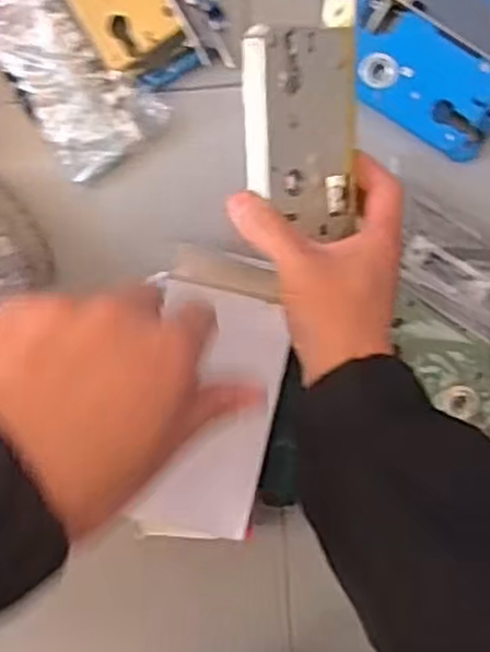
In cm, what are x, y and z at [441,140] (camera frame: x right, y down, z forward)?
(13.2, -12.4, 51.6)

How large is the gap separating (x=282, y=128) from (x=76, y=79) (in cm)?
22.8

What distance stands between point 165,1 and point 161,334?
0.30 metres

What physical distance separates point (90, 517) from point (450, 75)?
392mm

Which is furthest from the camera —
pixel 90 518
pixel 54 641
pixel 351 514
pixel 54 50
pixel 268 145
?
pixel 54 641

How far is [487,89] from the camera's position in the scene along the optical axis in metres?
0.50

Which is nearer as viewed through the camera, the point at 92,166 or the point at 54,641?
the point at 92,166

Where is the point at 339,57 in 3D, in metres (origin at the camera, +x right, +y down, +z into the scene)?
(0.048, -0.136, 0.386)

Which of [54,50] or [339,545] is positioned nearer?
[339,545]

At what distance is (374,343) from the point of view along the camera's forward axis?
1.170ft

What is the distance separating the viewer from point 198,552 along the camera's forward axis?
2.550 ft

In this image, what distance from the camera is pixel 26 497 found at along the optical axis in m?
0.21

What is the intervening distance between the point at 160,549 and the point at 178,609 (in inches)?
2.19

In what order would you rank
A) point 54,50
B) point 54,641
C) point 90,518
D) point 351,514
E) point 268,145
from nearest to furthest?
point 90,518 → point 351,514 → point 268,145 → point 54,50 → point 54,641

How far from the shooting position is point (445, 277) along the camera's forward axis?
0.55 meters

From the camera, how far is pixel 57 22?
0.53 metres

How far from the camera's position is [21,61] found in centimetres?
53.6

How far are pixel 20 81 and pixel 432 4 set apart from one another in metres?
0.29

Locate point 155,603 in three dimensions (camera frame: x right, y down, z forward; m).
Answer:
(-0.082, 0.256, 0.767)

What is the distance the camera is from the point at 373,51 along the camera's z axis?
50.5cm

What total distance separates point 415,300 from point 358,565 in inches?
9.80

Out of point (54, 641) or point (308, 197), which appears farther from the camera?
point (54, 641)

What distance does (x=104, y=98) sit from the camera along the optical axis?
1.755ft
